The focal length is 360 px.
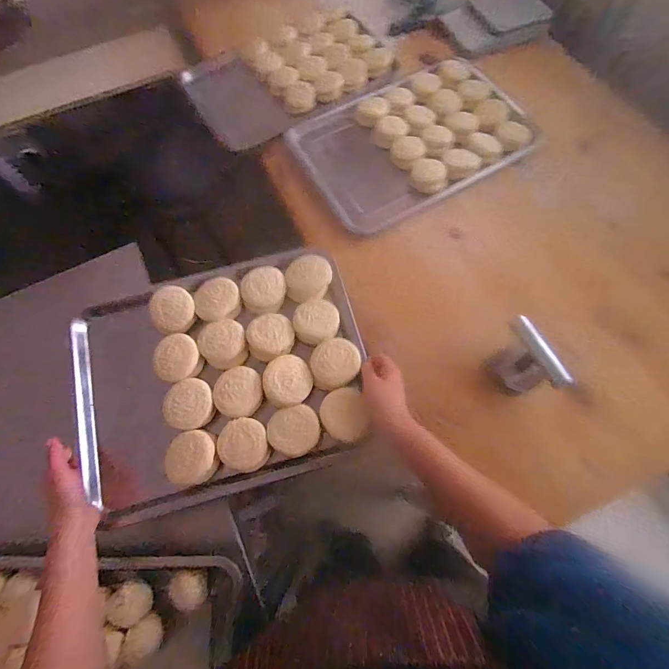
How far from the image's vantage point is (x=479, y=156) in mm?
738

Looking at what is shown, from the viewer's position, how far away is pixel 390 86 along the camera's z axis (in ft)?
2.74

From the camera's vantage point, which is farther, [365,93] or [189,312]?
[365,93]

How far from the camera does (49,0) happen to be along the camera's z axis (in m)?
0.93

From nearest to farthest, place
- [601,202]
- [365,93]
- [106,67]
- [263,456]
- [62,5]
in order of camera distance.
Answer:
[263,456]
[601,202]
[365,93]
[62,5]
[106,67]

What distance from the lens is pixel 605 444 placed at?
61.7 centimetres

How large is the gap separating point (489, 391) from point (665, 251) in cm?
42.2

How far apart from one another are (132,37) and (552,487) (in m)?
1.61

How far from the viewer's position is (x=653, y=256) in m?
0.67

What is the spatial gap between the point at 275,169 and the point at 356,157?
0.585ft

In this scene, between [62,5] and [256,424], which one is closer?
[256,424]

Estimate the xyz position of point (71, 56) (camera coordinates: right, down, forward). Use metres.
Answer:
(-0.795, -0.837, 1.043)

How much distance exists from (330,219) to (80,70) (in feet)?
3.40

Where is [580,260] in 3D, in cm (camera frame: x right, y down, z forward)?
(46.1, -14.0, 69.6)

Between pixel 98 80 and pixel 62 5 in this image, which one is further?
pixel 98 80

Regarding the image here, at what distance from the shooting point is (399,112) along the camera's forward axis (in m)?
0.77

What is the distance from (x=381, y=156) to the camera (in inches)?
29.89

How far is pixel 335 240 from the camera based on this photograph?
739mm

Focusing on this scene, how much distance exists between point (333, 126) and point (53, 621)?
92.2cm

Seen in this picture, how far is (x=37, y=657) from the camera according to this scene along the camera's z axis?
14.24 inches

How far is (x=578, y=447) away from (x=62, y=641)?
0.69m

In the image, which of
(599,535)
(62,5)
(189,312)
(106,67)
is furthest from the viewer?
(106,67)

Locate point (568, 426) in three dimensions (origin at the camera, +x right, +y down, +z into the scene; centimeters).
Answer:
(34.5, 13.7, 55.2)
